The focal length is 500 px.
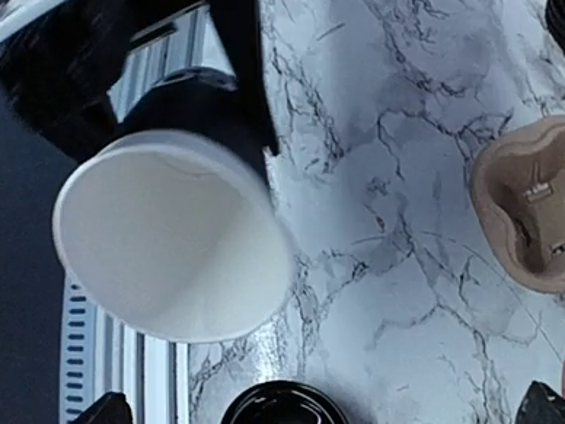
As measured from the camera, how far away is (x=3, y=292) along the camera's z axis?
0.433m

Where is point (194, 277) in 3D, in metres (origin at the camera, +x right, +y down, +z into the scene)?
(-0.034, 0.025, 0.191)

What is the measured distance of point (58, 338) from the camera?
0.396 metres

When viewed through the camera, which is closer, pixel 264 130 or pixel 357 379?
pixel 264 130

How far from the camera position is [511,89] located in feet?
1.114

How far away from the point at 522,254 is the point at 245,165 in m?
0.195

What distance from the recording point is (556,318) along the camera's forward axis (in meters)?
0.282

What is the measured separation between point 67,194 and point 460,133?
0.276 m

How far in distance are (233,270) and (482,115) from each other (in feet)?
0.794

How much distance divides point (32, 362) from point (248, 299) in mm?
309

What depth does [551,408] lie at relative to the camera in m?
0.081

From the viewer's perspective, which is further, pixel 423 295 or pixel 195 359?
pixel 195 359

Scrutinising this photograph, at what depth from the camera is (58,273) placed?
0.418 m

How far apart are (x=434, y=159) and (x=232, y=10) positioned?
207 mm

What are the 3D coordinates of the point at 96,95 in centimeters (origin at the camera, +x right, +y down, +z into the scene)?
(-5.0, -3.0, 12.6)

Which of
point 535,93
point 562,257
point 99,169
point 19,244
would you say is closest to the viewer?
point 99,169

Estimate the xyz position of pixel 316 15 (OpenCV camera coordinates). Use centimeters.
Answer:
(2.9, -17.3, 41.9)

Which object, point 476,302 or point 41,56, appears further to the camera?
point 476,302

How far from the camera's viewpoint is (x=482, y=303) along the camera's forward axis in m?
0.301

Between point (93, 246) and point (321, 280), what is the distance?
7.64 inches

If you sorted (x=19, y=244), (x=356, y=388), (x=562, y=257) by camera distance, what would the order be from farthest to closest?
(x=19, y=244) > (x=356, y=388) > (x=562, y=257)

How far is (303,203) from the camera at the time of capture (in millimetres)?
363

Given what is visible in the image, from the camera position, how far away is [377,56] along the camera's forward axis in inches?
15.18
